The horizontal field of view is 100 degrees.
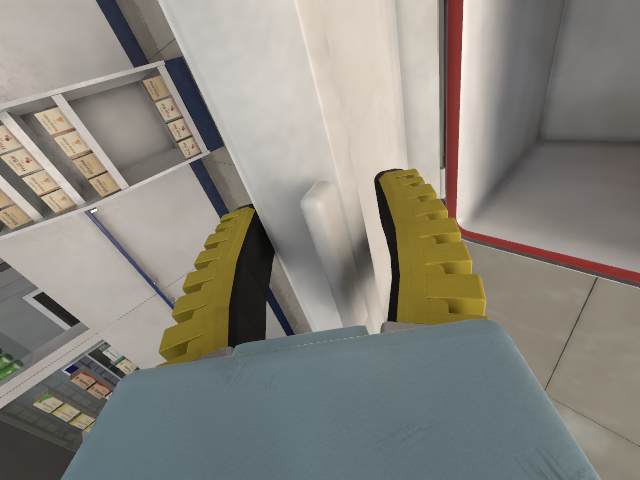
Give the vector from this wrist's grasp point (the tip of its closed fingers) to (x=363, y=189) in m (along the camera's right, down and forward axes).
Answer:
(0.033, -0.027, 0.069)

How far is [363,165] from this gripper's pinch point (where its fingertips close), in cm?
8.6

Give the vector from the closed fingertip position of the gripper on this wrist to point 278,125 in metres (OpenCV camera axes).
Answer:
(-0.013, -0.022, -0.059)

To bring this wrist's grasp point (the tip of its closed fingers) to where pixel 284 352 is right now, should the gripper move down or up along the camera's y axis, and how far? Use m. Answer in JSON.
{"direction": "down", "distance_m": 0.034}

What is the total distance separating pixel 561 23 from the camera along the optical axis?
0.364 m

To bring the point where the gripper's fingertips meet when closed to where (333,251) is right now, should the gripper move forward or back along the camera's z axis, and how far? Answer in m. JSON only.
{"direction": "back", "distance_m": 0.051}

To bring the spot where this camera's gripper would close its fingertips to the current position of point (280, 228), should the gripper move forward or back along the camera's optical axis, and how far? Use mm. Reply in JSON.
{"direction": "back", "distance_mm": 27}

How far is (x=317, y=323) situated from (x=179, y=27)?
0.138 meters

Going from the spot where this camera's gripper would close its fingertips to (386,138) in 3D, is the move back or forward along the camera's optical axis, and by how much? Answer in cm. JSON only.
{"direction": "forward", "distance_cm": 11.3}

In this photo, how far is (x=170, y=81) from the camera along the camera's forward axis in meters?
1.236

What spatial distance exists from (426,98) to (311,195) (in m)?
0.256

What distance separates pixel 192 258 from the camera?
206.5cm

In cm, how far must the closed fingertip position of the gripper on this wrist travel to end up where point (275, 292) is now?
256.7

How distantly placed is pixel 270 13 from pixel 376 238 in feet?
0.656

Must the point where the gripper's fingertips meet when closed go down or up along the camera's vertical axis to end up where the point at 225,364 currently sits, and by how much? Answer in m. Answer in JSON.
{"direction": "down", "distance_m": 0.037}

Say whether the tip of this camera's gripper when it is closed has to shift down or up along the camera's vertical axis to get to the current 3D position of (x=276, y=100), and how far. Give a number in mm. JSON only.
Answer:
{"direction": "up", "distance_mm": 27}

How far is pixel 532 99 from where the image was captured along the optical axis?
38.2 centimetres

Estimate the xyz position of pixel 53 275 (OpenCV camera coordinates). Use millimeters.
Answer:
(-1541, 205, 1551)

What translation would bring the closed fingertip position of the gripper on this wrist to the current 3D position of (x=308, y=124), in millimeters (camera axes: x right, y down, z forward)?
(-4, -21, -64)

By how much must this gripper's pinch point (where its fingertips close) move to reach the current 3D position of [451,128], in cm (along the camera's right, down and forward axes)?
(14.0, -10.7, 14.8)
